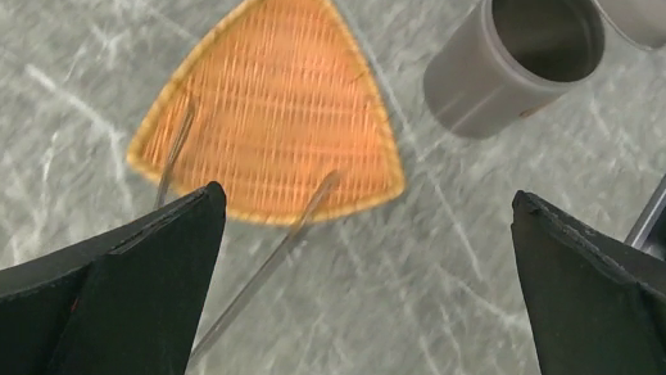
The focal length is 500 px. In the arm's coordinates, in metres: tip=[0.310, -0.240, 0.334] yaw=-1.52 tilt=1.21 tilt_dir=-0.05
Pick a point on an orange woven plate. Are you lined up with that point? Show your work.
Orange woven plate: at (279, 82)
Where the gripper would land if it went straight down: (291, 267)
Offset right in the picture: about -0.024 m
Offset up in the picture: about 0.167 m
Picture right, in the arm's axes = (cos(yaw), sin(yaw)) = (cos(-1.52), sin(-1.52)) = (0.051, -0.999)
Picture up, in the arm's axes = (-sin(yaw), cos(yaw)) = (0.999, 0.051)
Move = offset right * picture right + offset up * picture up = -0.024 * (0.051, -0.999) + 0.167 * (0.999, 0.051) = (0.166, 0.032) m
New position = tip + move = (0.310, -0.240) + (0.166, 0.032) = (0.476, -0.208) m
Length of the move = sqrt(0.166^2 + 0.032^2) = 0.169 m
Lined up (within 0.02 m)? 0.169 >= 0.02, so no
